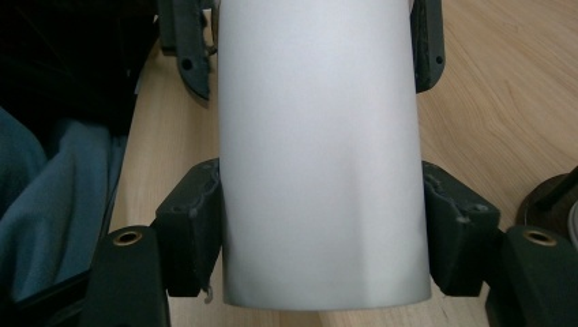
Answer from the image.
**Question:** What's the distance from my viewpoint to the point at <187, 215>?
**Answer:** ~64 mm

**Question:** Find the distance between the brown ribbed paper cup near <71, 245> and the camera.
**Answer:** I don't see a brown ribbed paper cup.

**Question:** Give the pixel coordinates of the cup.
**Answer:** <321, 149>

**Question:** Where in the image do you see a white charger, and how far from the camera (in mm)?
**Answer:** I'd need a view that shows the white charger, and this one doesn't.

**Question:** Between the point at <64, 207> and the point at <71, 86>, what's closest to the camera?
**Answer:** The point at <64, 207>

